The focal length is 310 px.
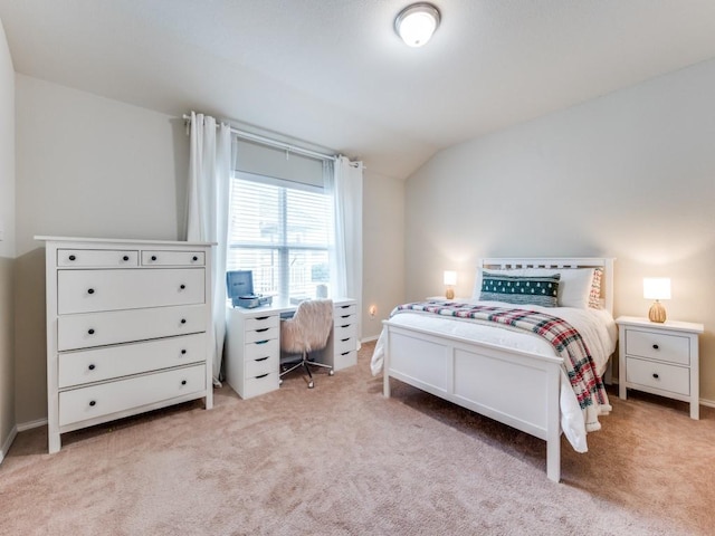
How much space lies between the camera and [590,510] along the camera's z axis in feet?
4.74

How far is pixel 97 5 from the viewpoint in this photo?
6.22 feet

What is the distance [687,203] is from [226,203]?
4028 millimetres

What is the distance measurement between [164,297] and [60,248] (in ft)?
2.09

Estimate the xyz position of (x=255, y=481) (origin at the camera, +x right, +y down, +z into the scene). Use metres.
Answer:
(-0.54, 1.13, 1.65)

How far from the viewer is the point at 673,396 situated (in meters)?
2.38

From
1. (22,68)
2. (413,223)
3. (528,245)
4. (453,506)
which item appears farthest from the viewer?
(413,223)

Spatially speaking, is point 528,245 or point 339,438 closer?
point 339,438

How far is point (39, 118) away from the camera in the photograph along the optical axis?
7.23ft

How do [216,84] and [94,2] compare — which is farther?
[216,84]

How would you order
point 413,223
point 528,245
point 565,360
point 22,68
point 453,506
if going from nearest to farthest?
point 453,506 → point 565,360 → point 22,68 → point 528,245 → point 413,223

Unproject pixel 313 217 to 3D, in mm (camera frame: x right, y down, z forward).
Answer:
(-538, -619, 3803)

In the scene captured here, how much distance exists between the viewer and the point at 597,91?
9.66ft

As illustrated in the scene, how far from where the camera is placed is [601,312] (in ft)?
9.22

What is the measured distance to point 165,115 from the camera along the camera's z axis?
2727 millimetres

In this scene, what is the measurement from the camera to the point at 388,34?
2188mm

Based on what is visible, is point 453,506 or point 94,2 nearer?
point 453,506

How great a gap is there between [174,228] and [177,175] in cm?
47

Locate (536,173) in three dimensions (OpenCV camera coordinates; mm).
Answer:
(2017, -1062, 3510)

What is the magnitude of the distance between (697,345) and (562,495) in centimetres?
172

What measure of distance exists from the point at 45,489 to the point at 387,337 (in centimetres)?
220

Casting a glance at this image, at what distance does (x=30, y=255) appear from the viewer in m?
2.17

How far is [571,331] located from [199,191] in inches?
121
